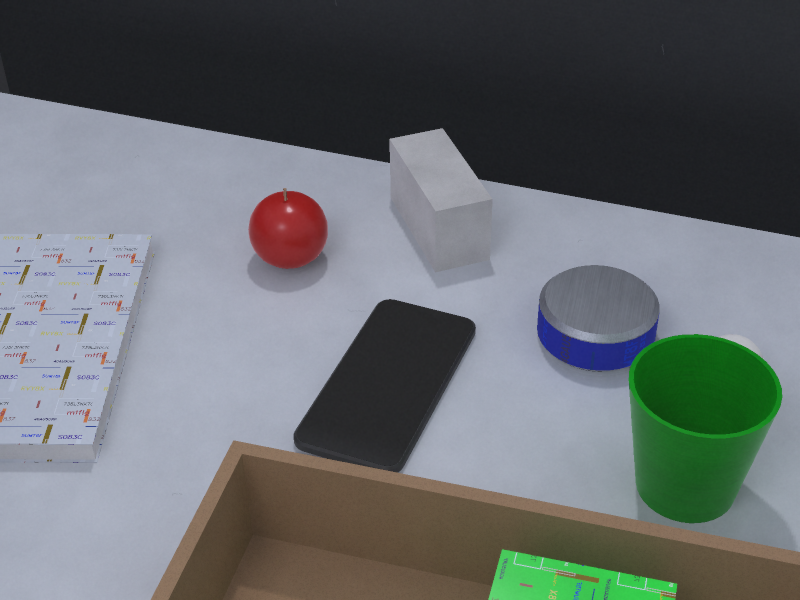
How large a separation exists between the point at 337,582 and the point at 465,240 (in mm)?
319

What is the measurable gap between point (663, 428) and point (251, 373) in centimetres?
30.6

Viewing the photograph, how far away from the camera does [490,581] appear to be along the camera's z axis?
74.9cm

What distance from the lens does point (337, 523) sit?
29.67 inches

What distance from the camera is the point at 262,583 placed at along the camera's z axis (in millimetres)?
755

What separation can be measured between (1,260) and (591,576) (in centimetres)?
53.7

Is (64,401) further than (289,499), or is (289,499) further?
(64,401)

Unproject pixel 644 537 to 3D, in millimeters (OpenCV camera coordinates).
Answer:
(132, 129, 689)

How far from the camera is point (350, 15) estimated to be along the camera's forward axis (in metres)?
1.19

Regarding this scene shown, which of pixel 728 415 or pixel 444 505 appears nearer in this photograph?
pixel 444 505

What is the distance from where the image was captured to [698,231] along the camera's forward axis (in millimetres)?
1020

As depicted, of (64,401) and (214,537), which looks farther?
(64,401)

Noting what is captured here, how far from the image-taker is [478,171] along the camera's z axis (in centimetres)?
125.1

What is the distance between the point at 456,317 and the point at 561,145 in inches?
13.09

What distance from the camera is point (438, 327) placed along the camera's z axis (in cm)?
92.2

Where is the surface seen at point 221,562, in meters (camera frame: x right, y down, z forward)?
(-0.103, 0.151, 0.733)

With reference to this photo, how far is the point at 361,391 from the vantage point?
0.87 m
